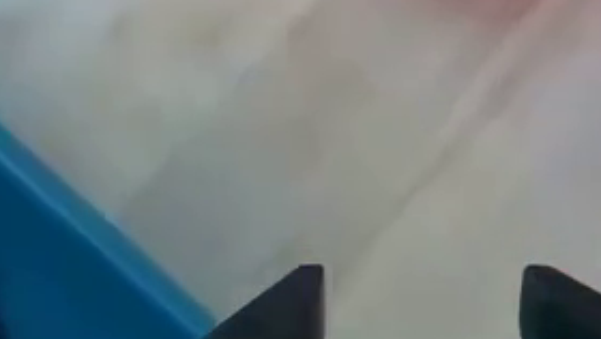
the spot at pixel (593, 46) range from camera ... 234 millimeters
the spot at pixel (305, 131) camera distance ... 235 millimeters
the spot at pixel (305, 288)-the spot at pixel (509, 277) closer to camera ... the spot at pixel (305, 288)
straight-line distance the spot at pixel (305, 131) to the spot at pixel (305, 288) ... 142 millimeters
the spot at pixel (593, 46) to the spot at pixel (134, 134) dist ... 160 millimeters
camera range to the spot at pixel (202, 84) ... 238 millimeters
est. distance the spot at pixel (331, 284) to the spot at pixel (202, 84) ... 79 millimeters
